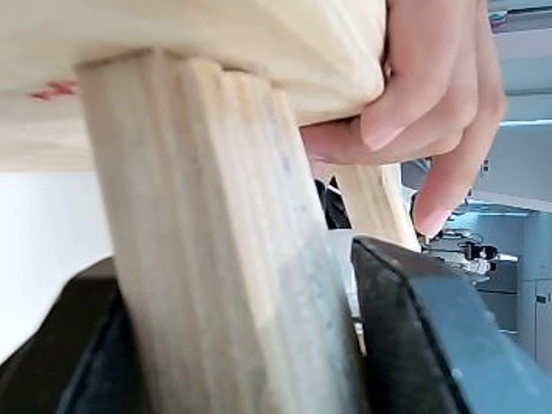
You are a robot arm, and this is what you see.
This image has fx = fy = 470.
Input: Please report the distance between the lens and the surface at column 64, row 67. Give it in metres.
Output: approximately 0.071 m
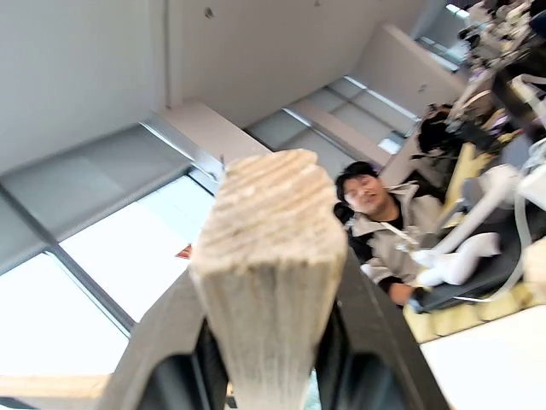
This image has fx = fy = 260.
Input: Please report the distance between the lens and the surface at column 432, row 331. Give it in metres.
Output: approximately 0.595 m
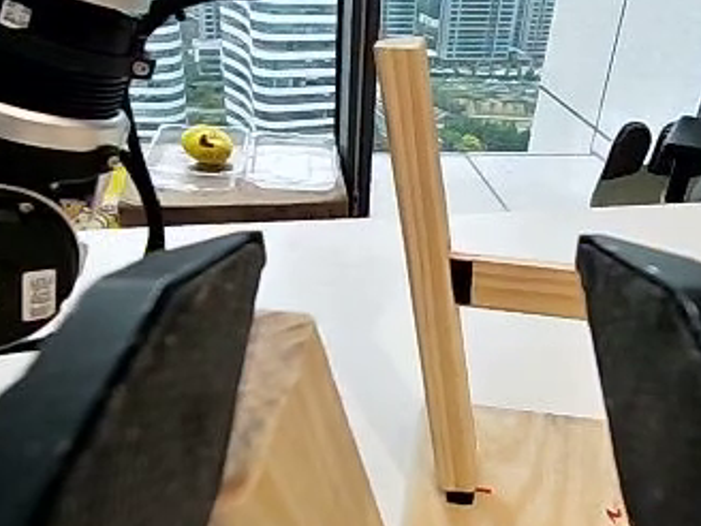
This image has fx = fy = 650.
Input: Please report the distance between the lens and the surface at column 484, row 494. Give it in metres.
Output: approximately 0.345 m
